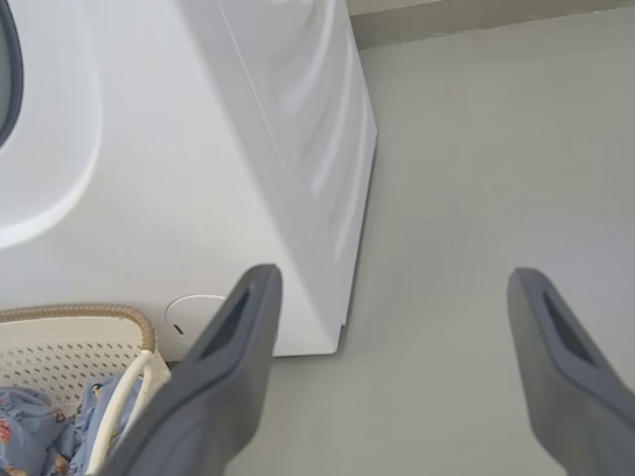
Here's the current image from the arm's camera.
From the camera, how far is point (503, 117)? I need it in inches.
Roughly 34 inches from the viewpoint.
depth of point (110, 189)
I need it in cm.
About 49 centimetres from the camera.
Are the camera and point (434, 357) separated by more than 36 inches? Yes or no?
no
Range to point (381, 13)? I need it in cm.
Maybe 112 centimetres.
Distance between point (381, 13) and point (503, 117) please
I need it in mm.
404 millimetres or so.
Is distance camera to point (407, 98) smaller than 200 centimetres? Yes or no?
yes
